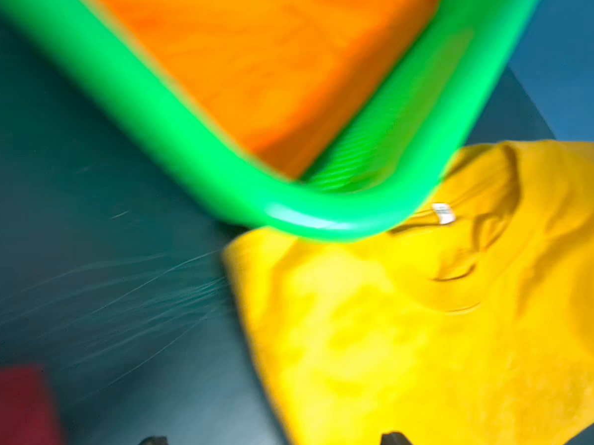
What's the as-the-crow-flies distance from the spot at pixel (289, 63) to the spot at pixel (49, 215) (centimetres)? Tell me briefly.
Close to 16.6 cm.
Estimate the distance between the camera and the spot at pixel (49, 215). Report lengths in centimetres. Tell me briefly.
It's roughly 14.9 cm from the lens.
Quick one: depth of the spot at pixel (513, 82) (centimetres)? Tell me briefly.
About 37.7 cm from the camera.
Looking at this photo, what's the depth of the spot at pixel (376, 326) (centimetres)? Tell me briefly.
That's 19.8 cm.
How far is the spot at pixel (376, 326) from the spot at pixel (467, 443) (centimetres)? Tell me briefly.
Around 9.9 cm.
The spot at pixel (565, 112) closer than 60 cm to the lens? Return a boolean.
true
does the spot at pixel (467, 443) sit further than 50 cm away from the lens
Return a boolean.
false
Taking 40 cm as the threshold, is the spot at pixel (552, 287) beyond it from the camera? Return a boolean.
false
